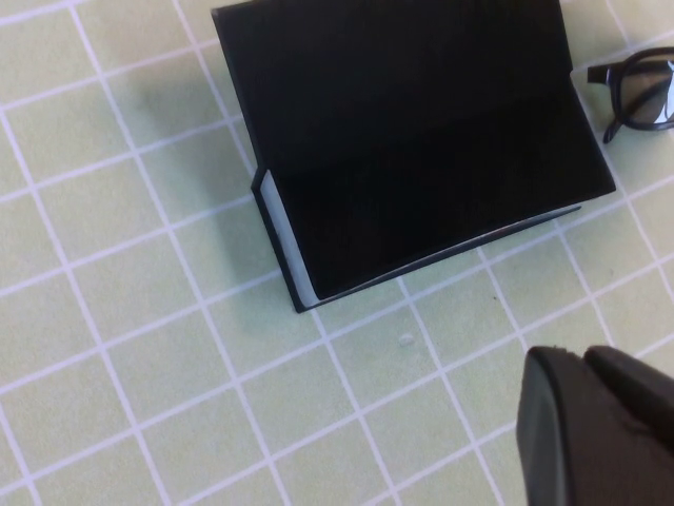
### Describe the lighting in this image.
Bright, with soft shadows.

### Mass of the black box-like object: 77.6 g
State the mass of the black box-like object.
77.6 g

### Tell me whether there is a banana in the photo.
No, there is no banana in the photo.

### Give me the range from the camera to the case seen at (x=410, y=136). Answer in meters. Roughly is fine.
0.29 m

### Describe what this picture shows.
A black, box-like object with an open flap lies on a pale tiled surface with light grid lines, with dark-framed glasses partly visible at the right and a dark gripper part in the lower right corner.

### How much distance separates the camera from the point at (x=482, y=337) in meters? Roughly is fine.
0.33 m

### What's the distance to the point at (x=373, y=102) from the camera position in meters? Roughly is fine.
0.28 m

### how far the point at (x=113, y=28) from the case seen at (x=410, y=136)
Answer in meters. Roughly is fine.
0.16 m

